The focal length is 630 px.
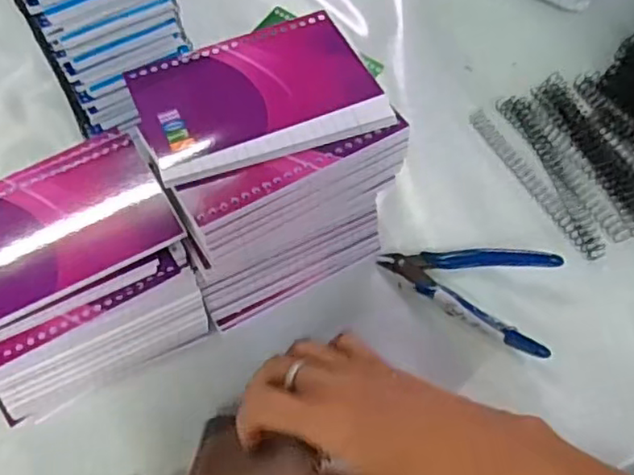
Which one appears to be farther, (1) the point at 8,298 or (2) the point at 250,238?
(2) the point at 250,238

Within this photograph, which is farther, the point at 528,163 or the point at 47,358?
the point at 528,163

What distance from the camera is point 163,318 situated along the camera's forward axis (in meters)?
0.391

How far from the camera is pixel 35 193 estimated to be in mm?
345

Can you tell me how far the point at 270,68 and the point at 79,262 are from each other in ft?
0.499

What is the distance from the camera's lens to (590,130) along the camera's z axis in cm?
52.3

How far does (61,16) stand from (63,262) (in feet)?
0.598

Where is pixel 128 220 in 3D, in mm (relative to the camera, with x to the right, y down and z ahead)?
(-102, -9, 338)

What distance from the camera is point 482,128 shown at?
1.741ft

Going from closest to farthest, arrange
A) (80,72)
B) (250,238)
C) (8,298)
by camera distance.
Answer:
(8,298)
(250,238)
(80,72)

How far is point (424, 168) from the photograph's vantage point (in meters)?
0.509

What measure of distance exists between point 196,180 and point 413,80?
29.6 cm

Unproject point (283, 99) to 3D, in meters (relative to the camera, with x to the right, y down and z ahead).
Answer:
(-0.019, -0.077, 0.355)

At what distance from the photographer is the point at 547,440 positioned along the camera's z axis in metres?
0.312

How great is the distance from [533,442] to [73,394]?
279 millimetres

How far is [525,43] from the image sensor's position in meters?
0.594

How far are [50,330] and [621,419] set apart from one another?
1.134ft

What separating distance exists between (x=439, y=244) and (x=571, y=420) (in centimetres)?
14.4

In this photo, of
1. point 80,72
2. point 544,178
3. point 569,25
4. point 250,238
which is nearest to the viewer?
point 250,238

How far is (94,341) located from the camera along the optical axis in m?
0.376

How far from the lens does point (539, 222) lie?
0.479 m

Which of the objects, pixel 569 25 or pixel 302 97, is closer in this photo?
pixel 302 97

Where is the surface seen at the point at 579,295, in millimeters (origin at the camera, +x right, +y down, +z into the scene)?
(180, 40, 445)
